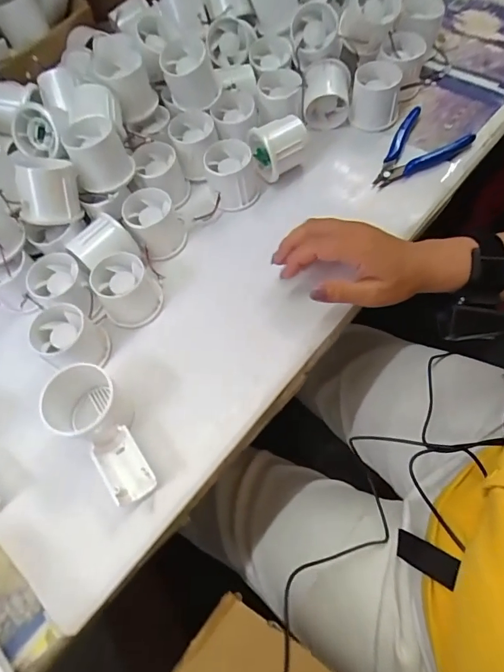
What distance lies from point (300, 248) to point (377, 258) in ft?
0.217

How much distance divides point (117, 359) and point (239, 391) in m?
0.121

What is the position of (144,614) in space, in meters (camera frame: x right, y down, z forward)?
(-0.178, 0.462, 0.719)

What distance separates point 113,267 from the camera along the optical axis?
41.6 centimetres

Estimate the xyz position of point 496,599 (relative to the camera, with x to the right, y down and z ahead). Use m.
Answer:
(0.137, 0.148, 0.244)

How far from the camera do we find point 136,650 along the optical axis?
2.274ft

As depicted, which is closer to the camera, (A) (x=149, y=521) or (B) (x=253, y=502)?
(A) (x=149, y=521)

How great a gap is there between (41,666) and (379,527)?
33.3 cm

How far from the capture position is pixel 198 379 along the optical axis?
409mm

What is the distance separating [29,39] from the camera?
0.588 m

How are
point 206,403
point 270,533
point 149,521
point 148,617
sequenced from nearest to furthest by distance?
1. point 149,521
2. point 206,403
3. point 270,533
4. point 148,617

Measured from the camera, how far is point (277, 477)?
1.867ft

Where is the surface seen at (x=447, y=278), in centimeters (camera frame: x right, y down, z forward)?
(17.3, -5.1, 38.4)

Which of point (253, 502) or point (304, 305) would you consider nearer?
point (304, 305)

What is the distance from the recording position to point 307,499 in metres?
0.528

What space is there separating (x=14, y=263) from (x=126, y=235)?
0.370ft

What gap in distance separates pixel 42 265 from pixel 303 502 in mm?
391

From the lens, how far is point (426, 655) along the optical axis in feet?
1.237

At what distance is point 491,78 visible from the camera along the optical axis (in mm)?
529

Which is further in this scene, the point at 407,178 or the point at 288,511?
the point at 288,511

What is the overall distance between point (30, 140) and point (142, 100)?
0.127 meters

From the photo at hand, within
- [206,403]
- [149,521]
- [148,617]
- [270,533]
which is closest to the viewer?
[149,521]

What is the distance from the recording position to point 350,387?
1.908ft
